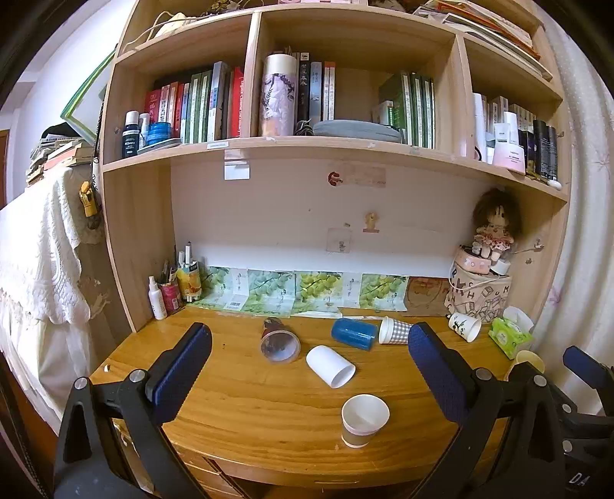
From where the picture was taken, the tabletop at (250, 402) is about 36.8 cm away.
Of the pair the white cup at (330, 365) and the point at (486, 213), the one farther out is the point at (486, 213).
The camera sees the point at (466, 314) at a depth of 54.3 cm.
